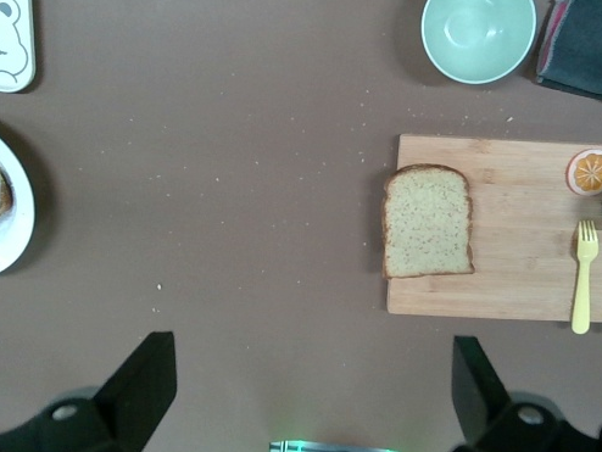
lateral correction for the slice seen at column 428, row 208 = right
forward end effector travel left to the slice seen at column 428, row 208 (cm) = 39.9
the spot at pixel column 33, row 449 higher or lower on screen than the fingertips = lower
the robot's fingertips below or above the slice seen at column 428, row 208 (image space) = below
